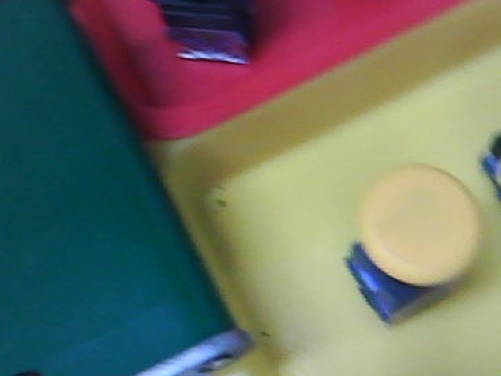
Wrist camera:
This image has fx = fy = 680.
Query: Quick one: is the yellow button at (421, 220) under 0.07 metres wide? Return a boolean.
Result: True
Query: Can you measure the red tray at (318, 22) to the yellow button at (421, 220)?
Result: ~0.148 metres
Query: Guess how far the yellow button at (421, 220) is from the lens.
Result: ~0.212 metres
